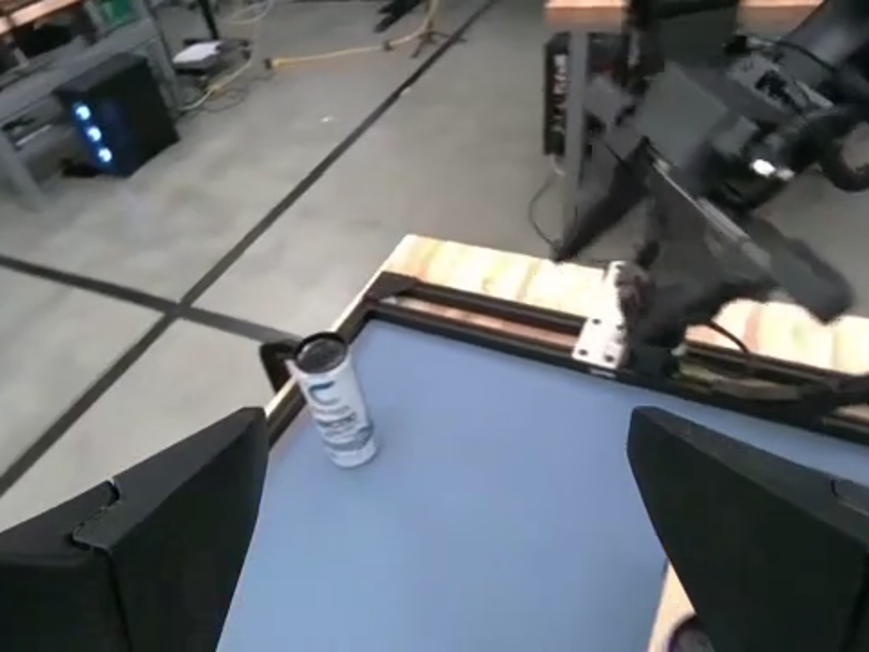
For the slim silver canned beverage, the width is 2.1 inches.
